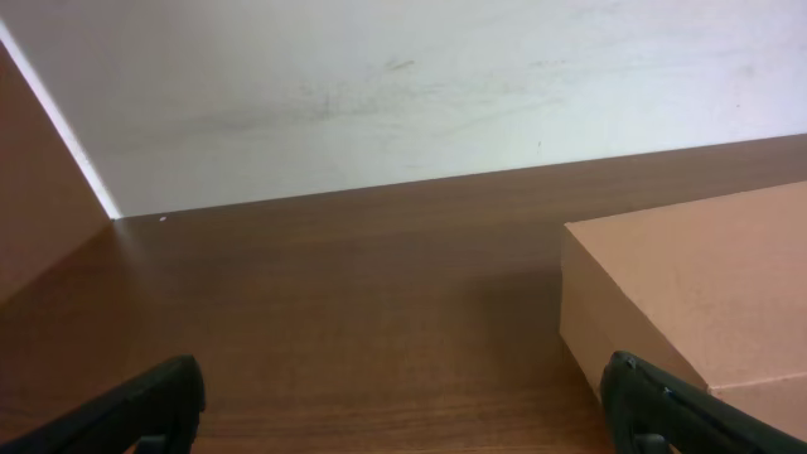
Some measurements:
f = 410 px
distance camera the box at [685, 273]
(Unit: cm) A rough figure will do.
Answer:
21cm
How far to the left or right of where the gripper is pointing is the box in cm? A rough figure will do.
Answer:
right 15cm
